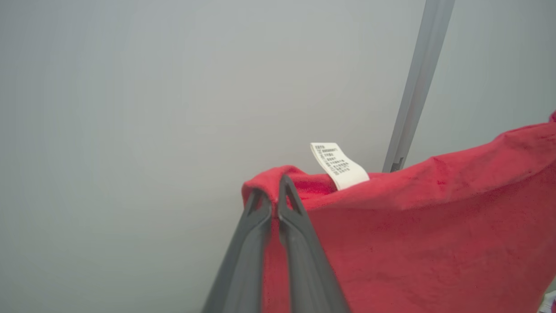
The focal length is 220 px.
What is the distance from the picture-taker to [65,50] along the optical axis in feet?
0.823

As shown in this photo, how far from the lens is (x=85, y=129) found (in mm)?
299

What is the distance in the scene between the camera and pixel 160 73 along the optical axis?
0.296 metres

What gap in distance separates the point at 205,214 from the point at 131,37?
30.5cm

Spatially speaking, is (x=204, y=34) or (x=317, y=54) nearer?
(x=204, y=34)

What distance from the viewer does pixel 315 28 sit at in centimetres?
33.0

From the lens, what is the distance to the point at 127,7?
0.252m

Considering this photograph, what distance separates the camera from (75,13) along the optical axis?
9.36 inches

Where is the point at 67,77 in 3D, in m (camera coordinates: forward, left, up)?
(0.265, 0.264, 0.100)

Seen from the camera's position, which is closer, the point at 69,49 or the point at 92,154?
the point at 69,49

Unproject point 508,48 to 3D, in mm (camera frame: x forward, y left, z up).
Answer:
(455, -505, 236)

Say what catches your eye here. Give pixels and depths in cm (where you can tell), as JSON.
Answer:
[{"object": "slanting grey metal post", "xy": [418, 83], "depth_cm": 43.5}, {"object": "garment", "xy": [418, 227]}, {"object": "white care label", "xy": [339, 166]}, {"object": "pale wall", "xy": [125, 129], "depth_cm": 31.5}]

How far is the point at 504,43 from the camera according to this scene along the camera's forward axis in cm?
44.7

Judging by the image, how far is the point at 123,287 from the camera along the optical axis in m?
0.443

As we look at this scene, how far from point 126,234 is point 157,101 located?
0.254m

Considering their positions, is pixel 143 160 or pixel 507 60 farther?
pixel 507 60

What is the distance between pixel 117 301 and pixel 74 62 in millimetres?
472

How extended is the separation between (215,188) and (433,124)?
490mm
